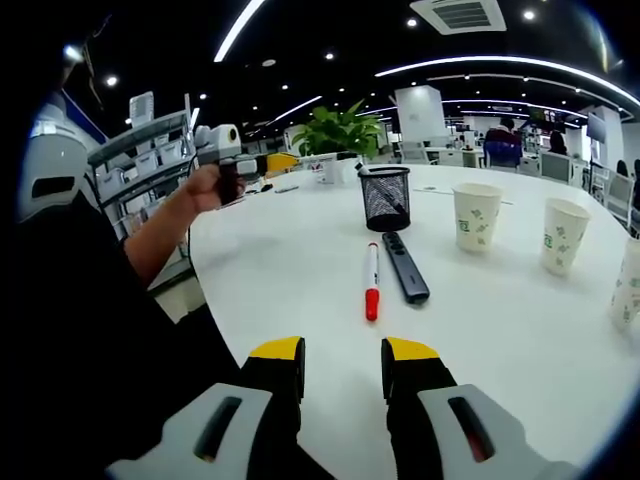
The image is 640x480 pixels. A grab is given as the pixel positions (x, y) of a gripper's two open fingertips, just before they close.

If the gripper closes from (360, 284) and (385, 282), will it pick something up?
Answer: Yes

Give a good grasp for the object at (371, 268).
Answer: [[358, 279], [387, 277]]

